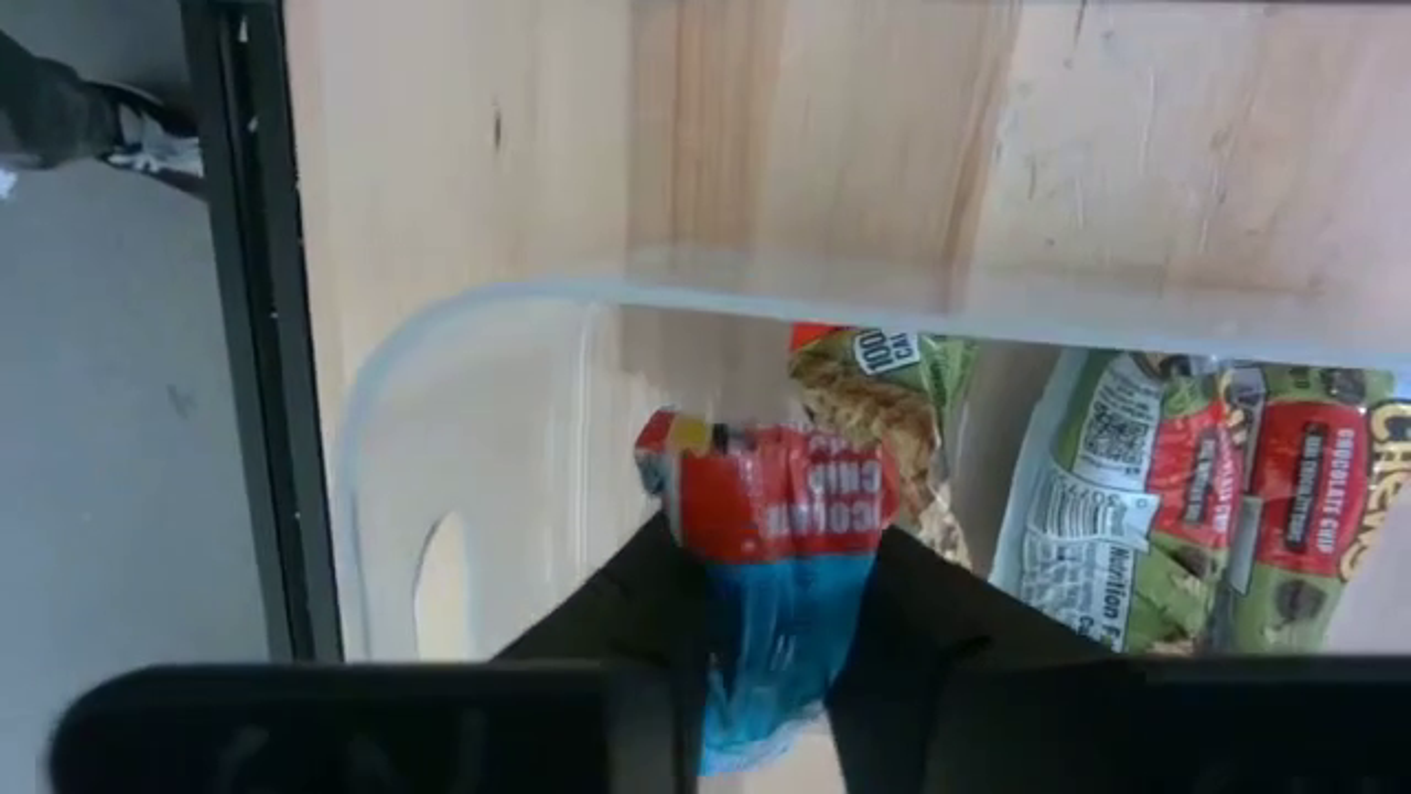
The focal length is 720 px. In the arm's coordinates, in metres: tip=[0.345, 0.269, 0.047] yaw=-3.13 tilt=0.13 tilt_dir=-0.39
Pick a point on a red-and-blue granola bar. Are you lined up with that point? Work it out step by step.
Red-and-blue granola bar: pixel (763, 497)
Spot straight below the gripper: (770, 516)
Error right in the image ≈ 0.000 m
Error up in the image ≈ 0.018 m
Image right, in the arm's axes = (cos(yaw), sin(yaw)) = (cos(-3.13), sin(-3.13)) = (-1.000, -0.012)
Image up, in the arm's axes = (-sin(yaw), cos(yaw)) = (0.012, -1.000)
Move = error right * image right + error up * image up = 0.000 * (-1.000, -0.012) + 0.018 * (0.012, -1.000) = (0.000, -0.018) m
New position = tip + move = (0.345, 0.269) + (0.000, -0.018) = (0.345, 0.251) m
Distance to move = sqrt(0.000^2 + (-0.018)^2) = 0.018 m
Lined up (within 0.02 m)? 0.018 < 0.02, so yes
